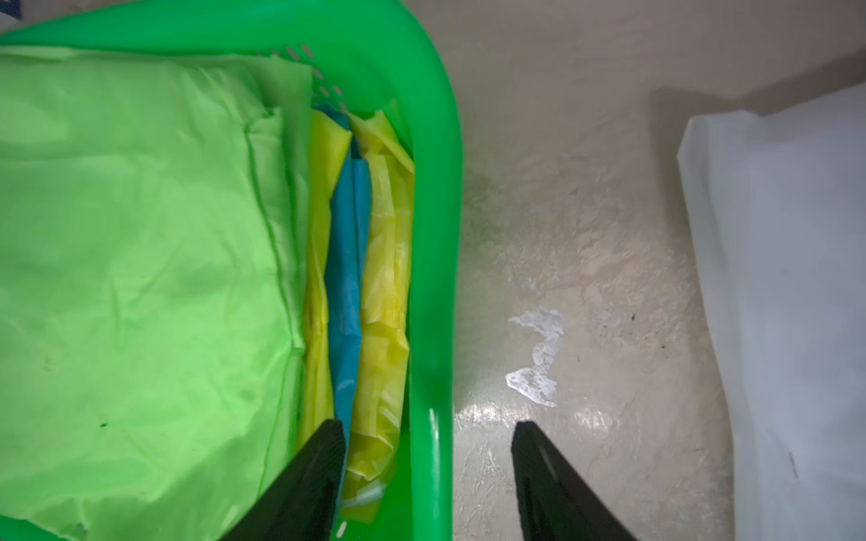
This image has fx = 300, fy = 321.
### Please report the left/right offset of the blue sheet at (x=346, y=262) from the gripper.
Left by 1.9 inches

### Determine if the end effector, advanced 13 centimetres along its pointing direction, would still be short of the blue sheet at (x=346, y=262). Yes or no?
No

